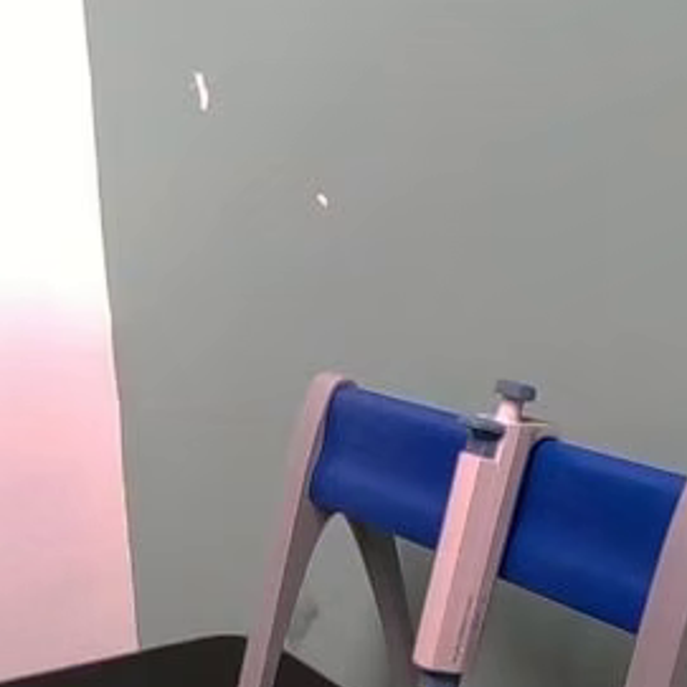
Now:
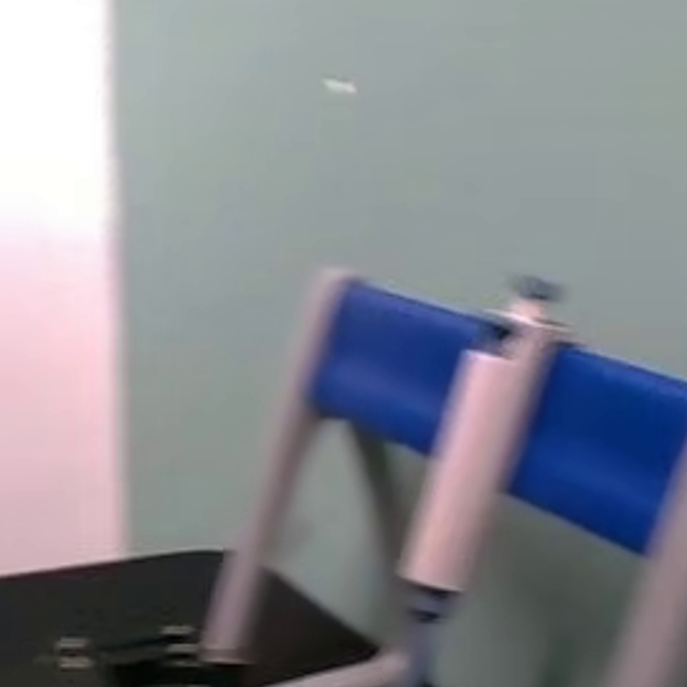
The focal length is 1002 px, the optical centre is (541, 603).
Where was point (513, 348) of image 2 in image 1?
[501, 447]
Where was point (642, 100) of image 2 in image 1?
[603, 208]
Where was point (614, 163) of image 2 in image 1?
[582, 265]
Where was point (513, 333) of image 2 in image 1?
[502, 435]
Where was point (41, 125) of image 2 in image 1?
[40, 246]
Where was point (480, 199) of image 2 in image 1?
[460, 300]
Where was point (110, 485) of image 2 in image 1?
[119, 578]
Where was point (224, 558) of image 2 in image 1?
[235, 645]
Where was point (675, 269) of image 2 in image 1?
[645, 360]
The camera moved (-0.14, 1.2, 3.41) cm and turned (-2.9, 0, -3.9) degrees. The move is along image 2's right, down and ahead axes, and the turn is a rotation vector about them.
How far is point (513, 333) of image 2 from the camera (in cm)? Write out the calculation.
Same point in image 1: (502, 435)
Lens distortion: small
Corrected for the turn = (502, 435) rotated by (2.9, 0, 3.9) degrees = (515, 380)
Parallax in y = 380 - 333 = 47 px
Pixels from centre = 380 - 603 = -223 px
Depth = (focal length × move down - pixels from centre × move ahead) / parallax = (1002 × 1.2 - (-223) × 3.41) / 47 = (1202.4 - (-760.43)) / 47 = 1962.83 / 47 = 41.8 cm
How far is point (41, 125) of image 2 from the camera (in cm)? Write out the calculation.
Same point in image 1: (40, 246)
Lens distortion: too large to triangulate
Estimated depth ≈ 90.2 cm
